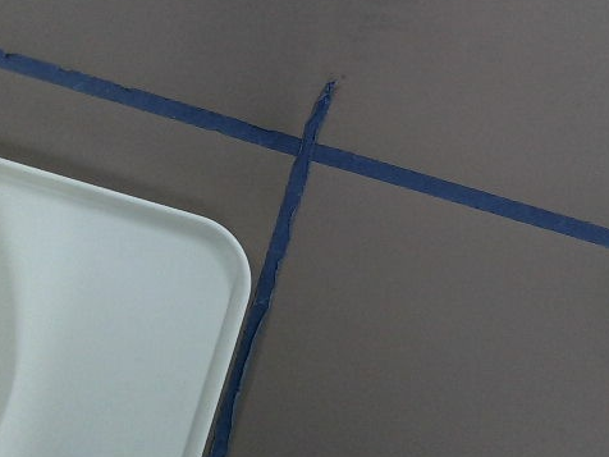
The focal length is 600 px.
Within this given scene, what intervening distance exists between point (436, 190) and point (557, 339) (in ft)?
0.340

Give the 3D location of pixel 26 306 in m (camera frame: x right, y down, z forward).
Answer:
(-0.144, 0.040, 0.318)

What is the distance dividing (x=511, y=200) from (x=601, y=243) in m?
0.055

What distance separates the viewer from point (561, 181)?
12.41 inches

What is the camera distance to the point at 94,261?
317mm

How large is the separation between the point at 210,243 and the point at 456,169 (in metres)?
0.137

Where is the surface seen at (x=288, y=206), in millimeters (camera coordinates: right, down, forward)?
(-8, -12, 319)

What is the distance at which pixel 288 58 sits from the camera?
0.320 meters

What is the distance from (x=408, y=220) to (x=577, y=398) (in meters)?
0.132

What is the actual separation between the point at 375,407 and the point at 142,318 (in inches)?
5.16

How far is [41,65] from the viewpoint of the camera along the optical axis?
1.059 ft

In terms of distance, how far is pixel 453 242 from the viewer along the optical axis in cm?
31.6

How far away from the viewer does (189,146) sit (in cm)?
32.0

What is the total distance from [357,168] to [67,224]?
155mm

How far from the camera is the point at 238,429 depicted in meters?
0.318

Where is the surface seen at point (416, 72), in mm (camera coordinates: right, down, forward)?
(61, -85, 318)

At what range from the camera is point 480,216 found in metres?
0.316

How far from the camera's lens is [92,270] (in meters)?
0.317
